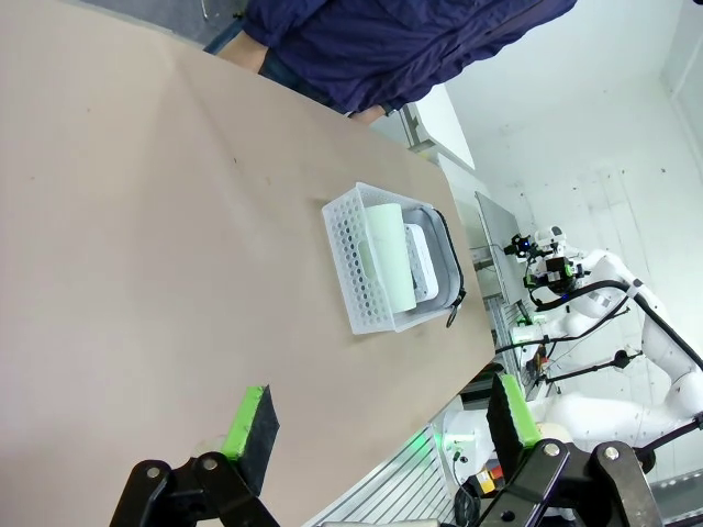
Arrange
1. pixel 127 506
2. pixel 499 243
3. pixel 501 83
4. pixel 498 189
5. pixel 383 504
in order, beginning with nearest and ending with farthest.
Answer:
pixel 127 506
pixel 383 504
pixel 499 243
pixel 501 83
pixel 498 189

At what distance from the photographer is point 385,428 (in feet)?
1.819

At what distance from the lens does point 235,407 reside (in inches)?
14.30

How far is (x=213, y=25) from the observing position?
177.3 centimetres

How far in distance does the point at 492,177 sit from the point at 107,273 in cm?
344.1

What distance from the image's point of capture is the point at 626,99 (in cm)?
252.7

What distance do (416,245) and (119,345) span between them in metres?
0.486

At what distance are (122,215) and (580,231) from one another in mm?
3312

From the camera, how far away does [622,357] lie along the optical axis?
204.5 cm

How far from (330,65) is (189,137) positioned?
0.345 metres

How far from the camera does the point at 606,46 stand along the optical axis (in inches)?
82.71

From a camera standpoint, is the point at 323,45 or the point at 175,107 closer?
the point at 175,107

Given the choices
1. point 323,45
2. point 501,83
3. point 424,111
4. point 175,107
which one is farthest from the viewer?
point 501,83

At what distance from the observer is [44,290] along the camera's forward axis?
24.2 cm

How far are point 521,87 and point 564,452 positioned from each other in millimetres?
3248

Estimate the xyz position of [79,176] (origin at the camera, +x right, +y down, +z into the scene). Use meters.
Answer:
(-0.239, -0.082, 0.287)

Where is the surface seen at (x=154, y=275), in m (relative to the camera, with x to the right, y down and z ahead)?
(-0.179, 0.005, 0.333)

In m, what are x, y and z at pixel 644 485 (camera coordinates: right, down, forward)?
(0.073, 0.054, 0.069)

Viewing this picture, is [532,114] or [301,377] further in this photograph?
[532,114]

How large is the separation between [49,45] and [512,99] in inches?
127.68

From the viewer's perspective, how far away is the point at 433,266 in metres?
0.675

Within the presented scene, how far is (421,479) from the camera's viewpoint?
32.70 inches

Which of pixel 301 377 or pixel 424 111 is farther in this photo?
pixel 424 111
